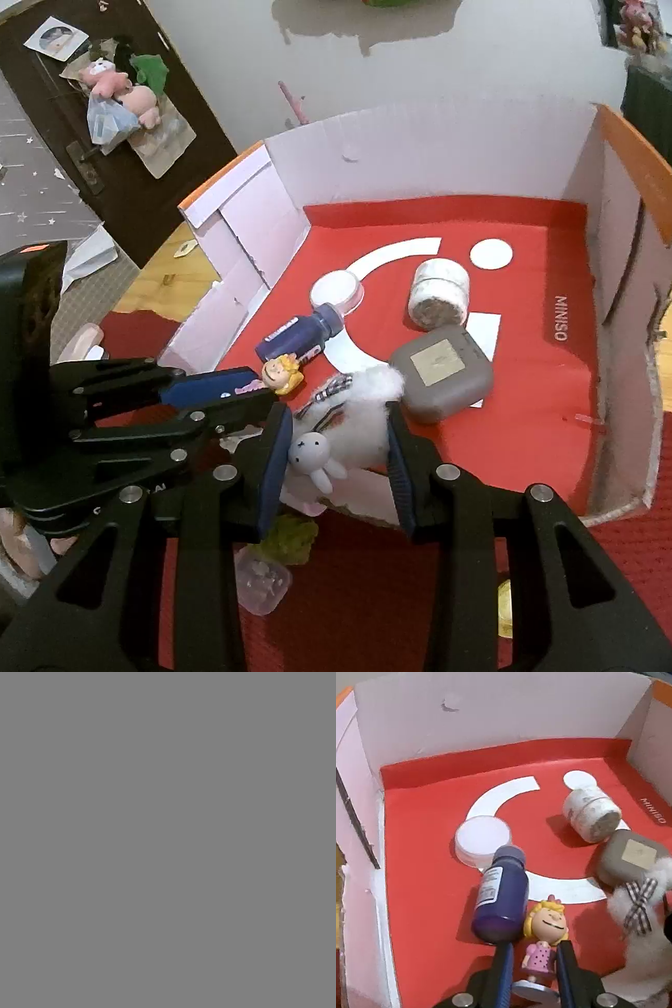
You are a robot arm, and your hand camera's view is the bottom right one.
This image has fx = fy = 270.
Along the camera's viewing axis, the point at (435, 910) is 0.156 meters out.
Measured from the camera, the open red-floored cardboard box at (427, 820) is 0.210 meters away.
By my estimate, the point at (603, 935) is 0.144 meters from the camera.
